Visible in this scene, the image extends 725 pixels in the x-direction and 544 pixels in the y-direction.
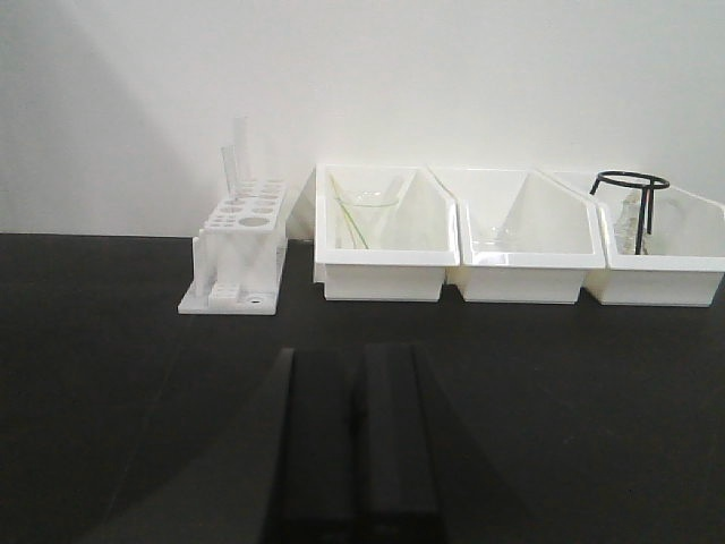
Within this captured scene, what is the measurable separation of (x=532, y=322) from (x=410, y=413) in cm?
52.7

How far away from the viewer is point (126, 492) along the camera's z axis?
0.342m

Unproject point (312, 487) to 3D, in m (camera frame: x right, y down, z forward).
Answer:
(-0.005, 0.034, 0.079)

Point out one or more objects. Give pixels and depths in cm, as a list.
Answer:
- table (113,374): 46.1 cm

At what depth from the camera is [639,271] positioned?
60.0 centimetres

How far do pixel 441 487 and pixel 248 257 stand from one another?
528 mm

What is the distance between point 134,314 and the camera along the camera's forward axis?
1.849 feet

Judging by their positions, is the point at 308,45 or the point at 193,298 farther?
the point at 308,45

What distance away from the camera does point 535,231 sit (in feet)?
2.421

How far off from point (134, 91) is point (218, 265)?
0.967 ft

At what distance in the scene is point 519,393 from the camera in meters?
0.460

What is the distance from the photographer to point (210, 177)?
76.9cm

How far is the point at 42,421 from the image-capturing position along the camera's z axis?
401 millimetres

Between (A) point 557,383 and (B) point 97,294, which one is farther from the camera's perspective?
(B) point 97,294

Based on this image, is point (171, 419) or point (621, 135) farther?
point (621, 135)

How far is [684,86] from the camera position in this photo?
2.506 ft

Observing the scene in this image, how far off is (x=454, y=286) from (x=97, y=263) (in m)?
0.431

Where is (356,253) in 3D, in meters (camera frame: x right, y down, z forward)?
(0.007, 0.006, 0.577)
